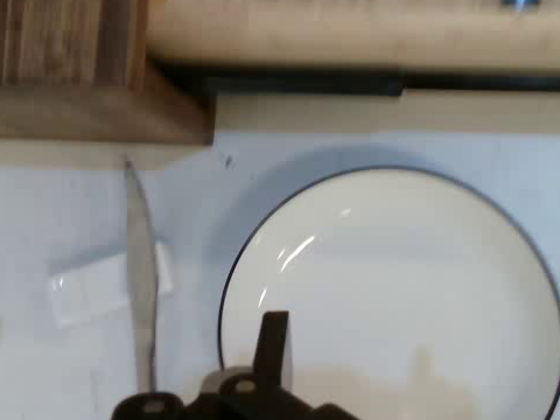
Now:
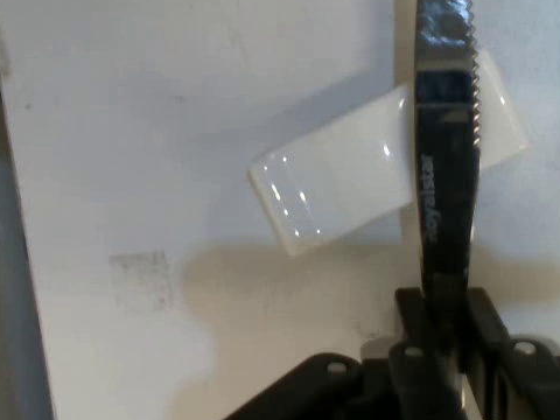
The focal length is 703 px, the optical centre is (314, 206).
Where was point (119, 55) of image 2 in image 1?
out of view
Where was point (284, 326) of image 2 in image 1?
[53, 363]
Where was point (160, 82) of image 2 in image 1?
[16, 231]
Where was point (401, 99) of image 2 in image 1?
[124, 257]
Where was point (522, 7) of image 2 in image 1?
[188, 224]
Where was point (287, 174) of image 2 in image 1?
[63, 285]
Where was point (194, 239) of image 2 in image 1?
[17, 312]
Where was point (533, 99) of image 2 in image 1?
[187, 267]
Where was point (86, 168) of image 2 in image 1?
out of view
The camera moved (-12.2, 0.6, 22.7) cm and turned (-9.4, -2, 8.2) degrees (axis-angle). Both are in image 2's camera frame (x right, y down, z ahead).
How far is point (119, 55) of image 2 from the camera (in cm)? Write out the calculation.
Match in image 1: out of view, so can't triangulate
Depth by eye ≈ 21.9 cm
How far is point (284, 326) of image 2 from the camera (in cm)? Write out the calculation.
Match in image 1: (53, 363)
Lens distortion: small
With the camera's turn undone = (53, 363) rotated by (9.4, 2, -8.2) degrees = (103, 277)
Disparity in x = 103 - 284 = -181 px
Pixels from centre = 103 - 314 = -211 px
Depth = (focal length * move right - pixels from centre * move ahead) / disparity = (703 * (-12.2) - (-211) * 22.7) / (-181) = (-8576.6 - (-4789.7)) / (-181) = -3786.9 / (-181) = 20.9 cm
